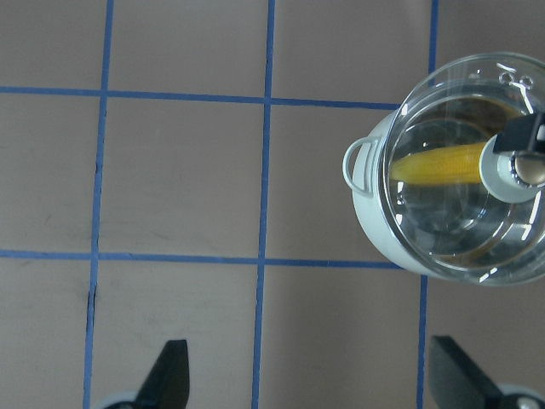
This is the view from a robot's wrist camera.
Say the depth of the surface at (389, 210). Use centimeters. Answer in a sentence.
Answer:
It's about 45.0 centimetres away.
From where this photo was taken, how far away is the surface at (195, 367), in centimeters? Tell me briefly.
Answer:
Roughly 56.5 centimetres.
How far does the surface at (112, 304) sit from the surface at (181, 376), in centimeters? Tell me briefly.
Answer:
48.2 centimetres
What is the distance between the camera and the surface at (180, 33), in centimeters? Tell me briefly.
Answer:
About 58.4 centimetres from the camera.
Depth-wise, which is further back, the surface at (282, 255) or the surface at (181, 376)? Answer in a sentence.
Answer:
I'd go with the surface at (282, 255).
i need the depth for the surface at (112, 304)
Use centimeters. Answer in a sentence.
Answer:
It's 56.5 centimetres away.
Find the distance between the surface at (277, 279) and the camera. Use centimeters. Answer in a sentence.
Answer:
The camera is 57.3 centimetres from the surface at (277, 279).
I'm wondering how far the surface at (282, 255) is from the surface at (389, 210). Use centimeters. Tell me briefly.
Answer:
18.6 centimetres
